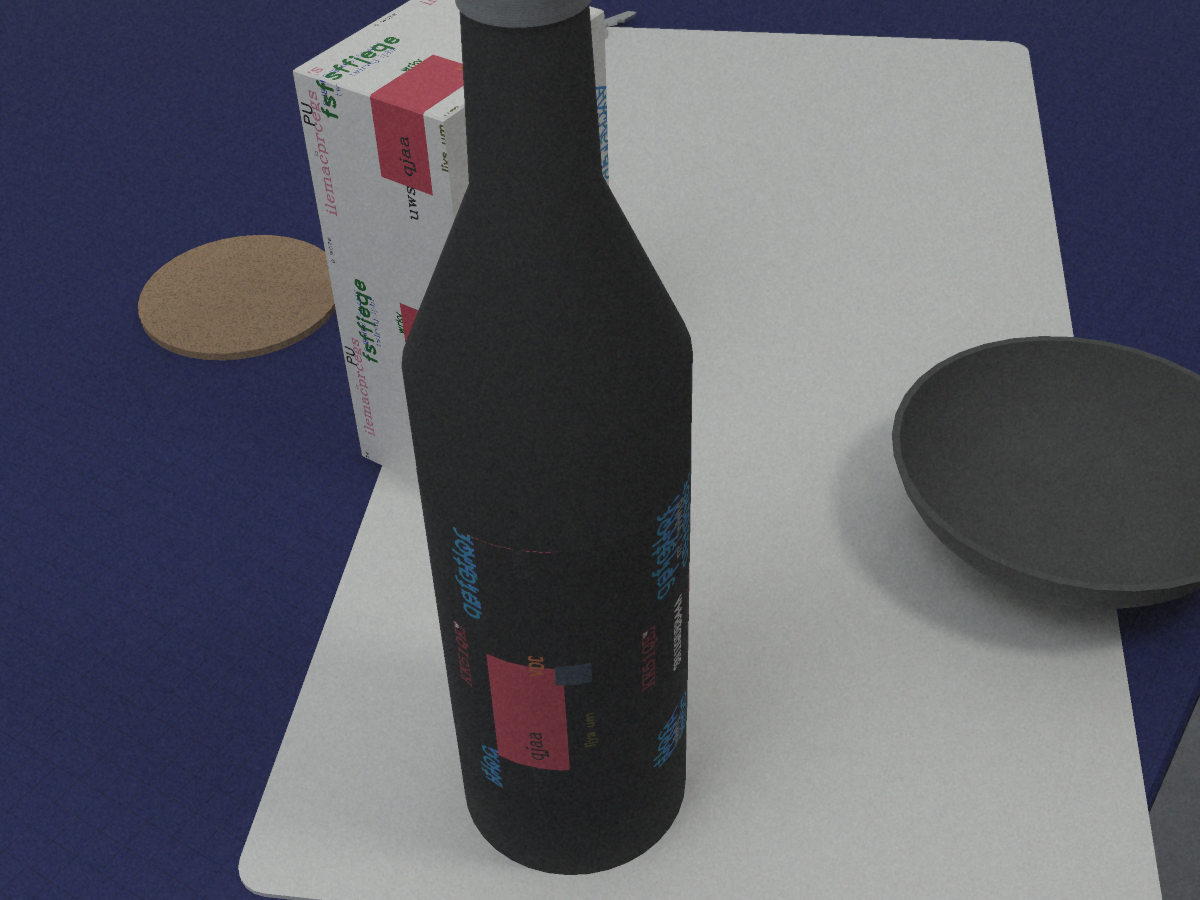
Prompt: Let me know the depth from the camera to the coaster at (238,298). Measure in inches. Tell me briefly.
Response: 28.7 inches or so.

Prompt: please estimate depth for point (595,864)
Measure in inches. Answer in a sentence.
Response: It's about 19.1 inches away.

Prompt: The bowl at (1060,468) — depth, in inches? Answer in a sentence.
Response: It's about 24.4 inches away.

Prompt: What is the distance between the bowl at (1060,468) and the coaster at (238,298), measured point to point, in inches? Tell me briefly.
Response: Straight line: 15.4 inches.

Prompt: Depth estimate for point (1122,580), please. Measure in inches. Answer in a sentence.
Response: Point (1122,580) sits about 22.5 inches away.

